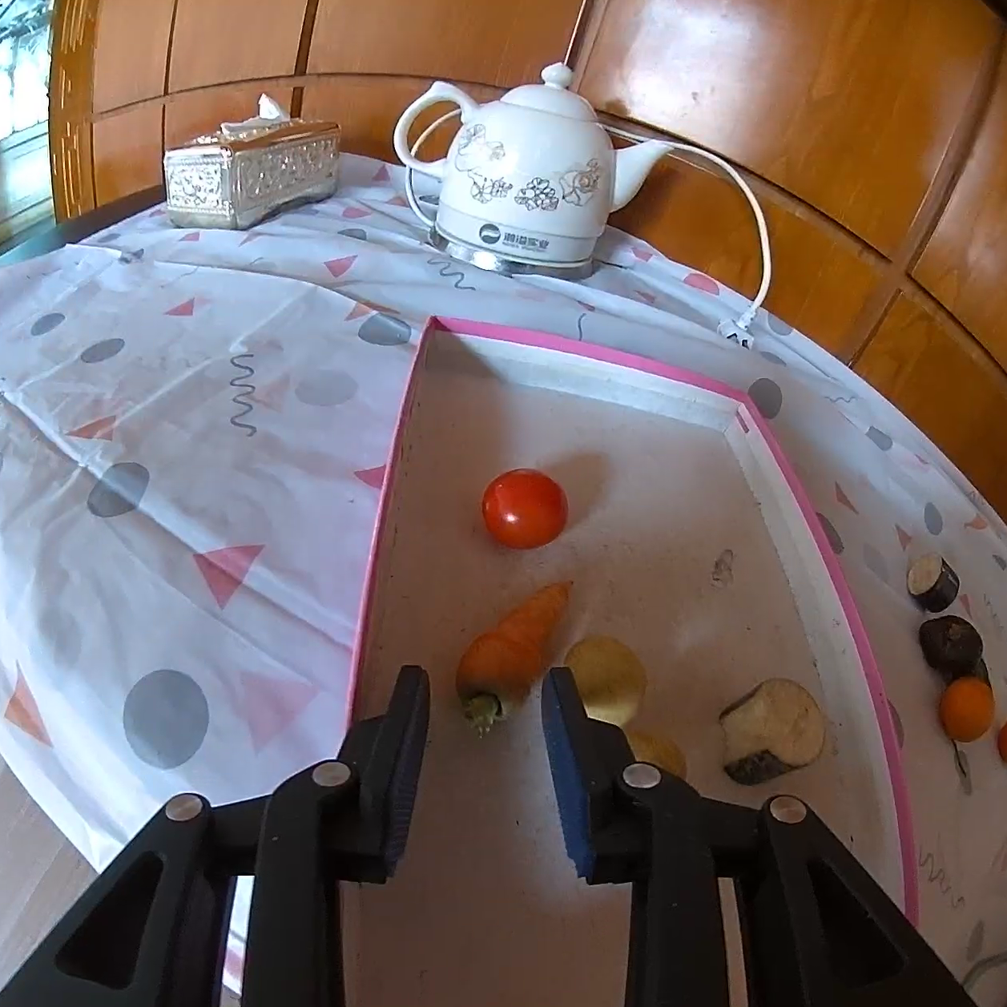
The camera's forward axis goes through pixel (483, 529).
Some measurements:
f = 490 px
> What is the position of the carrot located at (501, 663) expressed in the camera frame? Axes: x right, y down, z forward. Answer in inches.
[0.2, 1.2, 5.1]
